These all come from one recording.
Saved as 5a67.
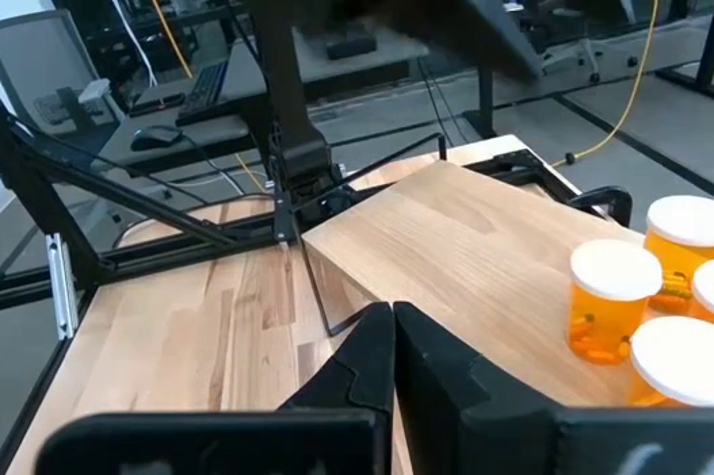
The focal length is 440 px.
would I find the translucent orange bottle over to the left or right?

right

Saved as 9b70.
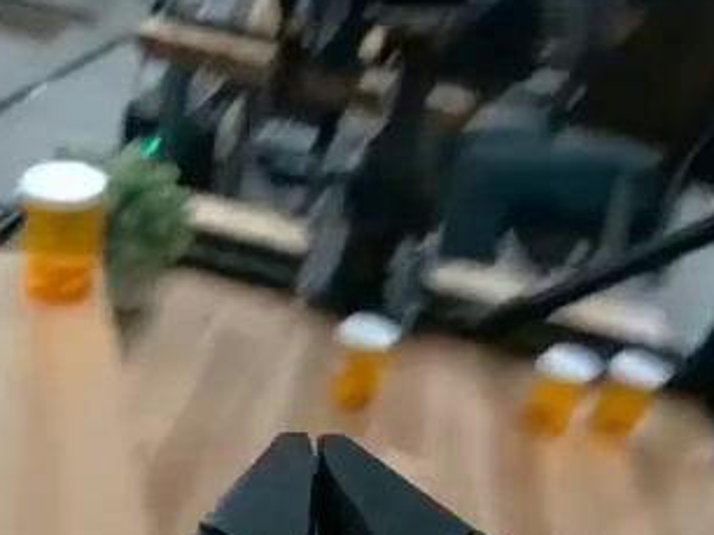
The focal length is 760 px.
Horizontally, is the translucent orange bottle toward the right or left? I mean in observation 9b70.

left

